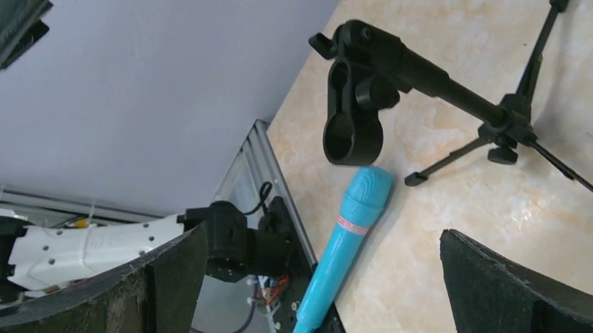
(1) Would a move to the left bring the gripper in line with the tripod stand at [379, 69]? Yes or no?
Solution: no
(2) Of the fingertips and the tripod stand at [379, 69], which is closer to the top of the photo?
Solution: the tripod stand at [379, 69]
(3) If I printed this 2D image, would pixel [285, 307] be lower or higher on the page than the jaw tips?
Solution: lower
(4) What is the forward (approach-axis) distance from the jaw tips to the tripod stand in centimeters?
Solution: 10.3 centimetres
